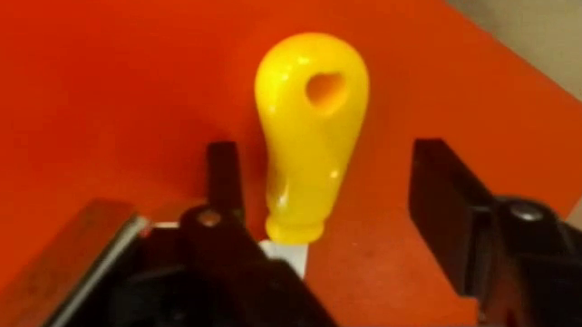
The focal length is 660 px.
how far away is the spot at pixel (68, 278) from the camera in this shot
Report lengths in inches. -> 4.0 in
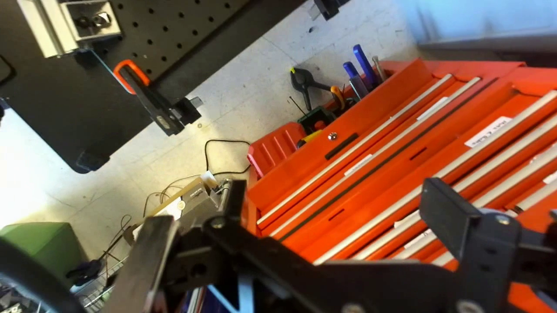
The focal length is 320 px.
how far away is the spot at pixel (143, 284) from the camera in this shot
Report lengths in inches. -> 3.3 in
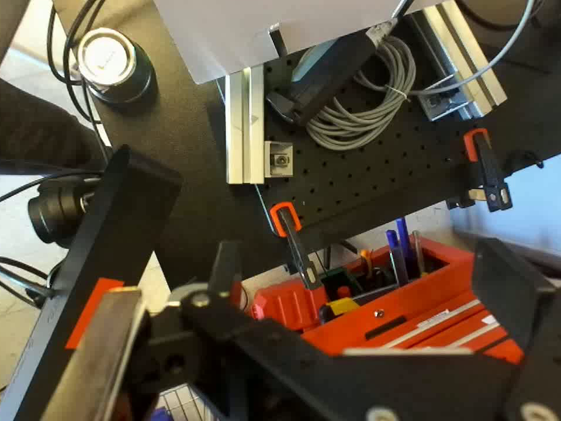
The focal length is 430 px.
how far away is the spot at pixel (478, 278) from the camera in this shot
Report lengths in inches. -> 6.1 in
